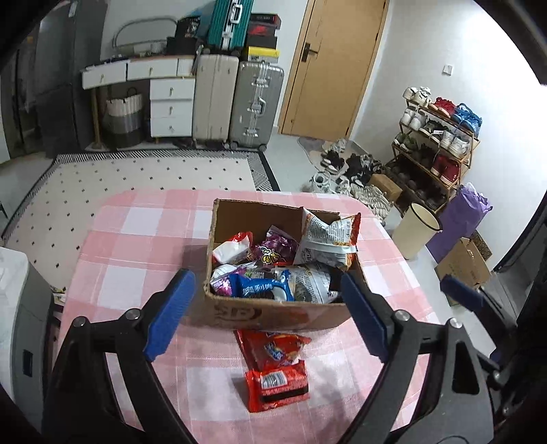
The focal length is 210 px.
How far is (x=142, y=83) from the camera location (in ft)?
4.385

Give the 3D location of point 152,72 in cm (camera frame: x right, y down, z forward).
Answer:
(-81.5, -102.1, 108.2)

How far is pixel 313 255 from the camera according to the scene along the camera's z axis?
261 millimetres

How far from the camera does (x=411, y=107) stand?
1281 mm

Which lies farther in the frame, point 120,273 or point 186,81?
point 186,81

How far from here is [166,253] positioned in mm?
320

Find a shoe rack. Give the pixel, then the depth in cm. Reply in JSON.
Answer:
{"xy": [441, 143], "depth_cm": 103.7}

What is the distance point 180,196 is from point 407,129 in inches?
76.70

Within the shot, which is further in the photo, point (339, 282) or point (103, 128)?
point (103, 128)

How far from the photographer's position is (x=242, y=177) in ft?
4.501

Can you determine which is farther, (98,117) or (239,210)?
(98,117)

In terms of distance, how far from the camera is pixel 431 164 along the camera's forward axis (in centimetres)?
120.8

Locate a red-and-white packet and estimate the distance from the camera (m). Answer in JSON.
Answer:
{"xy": [231, 251], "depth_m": 0.268}

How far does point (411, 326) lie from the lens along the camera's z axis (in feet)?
0.204

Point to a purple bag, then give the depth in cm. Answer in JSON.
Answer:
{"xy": [277, 251], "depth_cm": 30.9}

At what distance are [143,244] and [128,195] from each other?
0.157m

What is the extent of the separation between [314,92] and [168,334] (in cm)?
242.7

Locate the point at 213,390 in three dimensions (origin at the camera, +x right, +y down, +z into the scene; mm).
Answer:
(-64, 211, 183)

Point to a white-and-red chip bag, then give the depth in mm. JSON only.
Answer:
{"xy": [328, 239], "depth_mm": 247}

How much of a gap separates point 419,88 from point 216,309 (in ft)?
6.493

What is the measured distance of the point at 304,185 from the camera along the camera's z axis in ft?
4.771

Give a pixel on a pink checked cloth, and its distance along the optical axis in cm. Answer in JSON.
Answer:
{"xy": [137, 246], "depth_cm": 31.4}

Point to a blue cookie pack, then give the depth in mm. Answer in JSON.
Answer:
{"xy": [263, 289], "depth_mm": 230}
